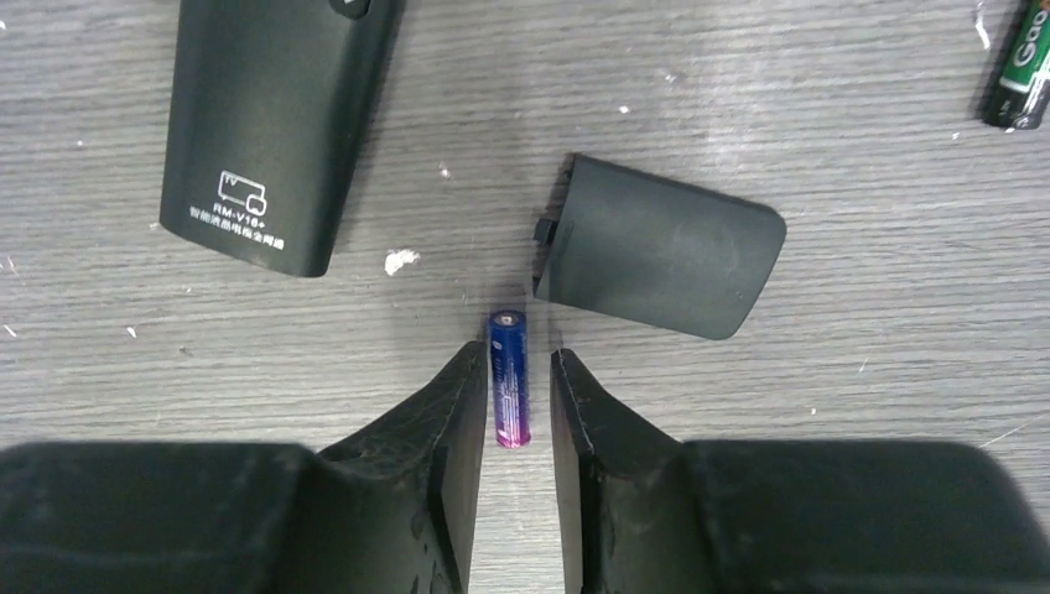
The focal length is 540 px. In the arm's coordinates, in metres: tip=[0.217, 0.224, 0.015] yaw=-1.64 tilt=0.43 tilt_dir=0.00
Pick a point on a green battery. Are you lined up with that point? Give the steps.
Green battery: at (1022, 74)
Spot straight below the gripper: (517, 359)
Offset right in the picture ≈ 0.108 m
Offset up in the picture ≈ 0.075 m
Picture right, in the arm's axes = (cos(yaw), sin(yaw)) = (cos(-1.64), sin(-1.64)) = (-0.069, -0.998)
Picture up, in the arm's axes = (-sin(yaw), cos(yaw)) = (0.998, -0.069)
Move = offset right × picture right + offset up × picture up = 0.108 × (-0.069, -0.998) + 0.075 × (0.998, -0.069) = (0.067, -0.113) m
Goal = tip + move = (0.217, 0.224) + (0.067, -0.113) = (0.284, 0.111) m
Distance to move = √(0.067² + (-0.113)²) = 0.131 m
Lined up (within 0.02 m)? 0.131 ≥ 0.02, so no
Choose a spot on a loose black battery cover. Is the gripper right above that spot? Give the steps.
Loose black battery cover: at (656, 246)
Spot straight below the gripper: (517, 359)
Offset right in the picture ≈ 0.035 m
Offset up in the picture ≈ 0.034 m
Picture right, in the arm's axes = (cos(yaw), sin(yaw)) = (cos(-1.64), sin(-1.64)) = (-0.069, -0.998)
Picture up, in the arm's axes = (-sin(yaw), cos(yaw)) = (0.998, -0.069)
Move = offset right × picture right + offset up × picture up = 0.035 × (-0.069, -0.998) + 0.034 × (0.998, -0.069) = (0.032, -0.037) m
Goal = tip + move = (0.217, 0.224) + (0.032, -0.037) = (0.249, 0.187) m
Distance to move = √(0.032² + (-0.037)²) = 0.049 m
Lined up (within 0.02 m)? 0.049 ≥ 0.02, so no
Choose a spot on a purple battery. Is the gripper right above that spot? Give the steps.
Purple battery: at (509, 396)
Spot straight below the gripper: (517, 359)
Offset right in the picture ≈ -0.002 m
Offset up in the picture ≈ -0.012 m
Picture right, in the arm's axes = (cos(yaw), sin(yaw)) = (cos(-1.64), sin(-1.64)) = (-0.069, -0.998)
Picture up, in the arm's axes = (-sin(yaw), cos(yaw)) = (0.998, -0.069)
Move = offset right × picture right + offset up × picture up = -0.002 × (-0.069, -0.998) + (-0.012) × (0.998, -0.069) = (-0.012, 0.003) m
Goal = tip + move = (0.217, 0.224) + (-0.012, 0.003) = (0.205, 0.227) m
Distance to move = √((-0.012)² + 0.003²) = 0.012 m
Lined up (within 0.02 m)? 0.012 < 0.02, so yes
